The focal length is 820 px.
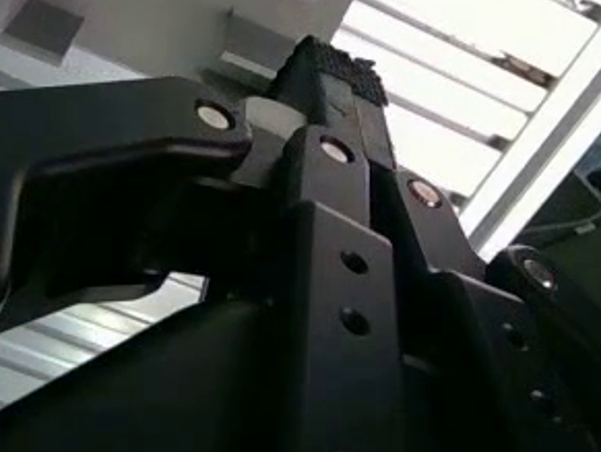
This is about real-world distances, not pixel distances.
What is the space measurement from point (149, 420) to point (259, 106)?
73mm

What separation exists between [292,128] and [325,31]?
246 millimetres

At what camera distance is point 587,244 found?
148.8cm

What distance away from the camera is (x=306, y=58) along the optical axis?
0.17 m

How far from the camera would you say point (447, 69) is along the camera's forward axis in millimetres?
389

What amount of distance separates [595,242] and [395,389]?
58.92 inches

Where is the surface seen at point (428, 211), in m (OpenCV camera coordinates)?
(0.020, -0.002, 0.127)

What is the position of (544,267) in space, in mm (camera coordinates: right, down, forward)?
(37, 6, 128)

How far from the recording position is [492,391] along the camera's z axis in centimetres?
8.9

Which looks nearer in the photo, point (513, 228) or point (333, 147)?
point (333, 147)

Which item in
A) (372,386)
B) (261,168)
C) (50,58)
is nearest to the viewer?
(372,386)

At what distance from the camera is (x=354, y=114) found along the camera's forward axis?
0.15 m

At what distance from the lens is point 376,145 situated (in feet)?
0.46

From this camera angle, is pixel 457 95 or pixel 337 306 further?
pixel 457 95

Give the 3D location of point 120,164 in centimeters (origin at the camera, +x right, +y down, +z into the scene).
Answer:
(-2.2, -0.8, 9.8)

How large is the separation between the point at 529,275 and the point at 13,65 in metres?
0.33

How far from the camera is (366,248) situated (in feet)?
0.33

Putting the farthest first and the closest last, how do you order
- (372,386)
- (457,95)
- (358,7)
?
(457,95) > (358,7) > (372,386)

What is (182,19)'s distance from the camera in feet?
1.20

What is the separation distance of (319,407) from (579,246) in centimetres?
150.3

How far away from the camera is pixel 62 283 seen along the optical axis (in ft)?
0.34

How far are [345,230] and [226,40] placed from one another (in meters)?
0.26

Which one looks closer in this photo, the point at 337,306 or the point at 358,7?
the point at 337,306
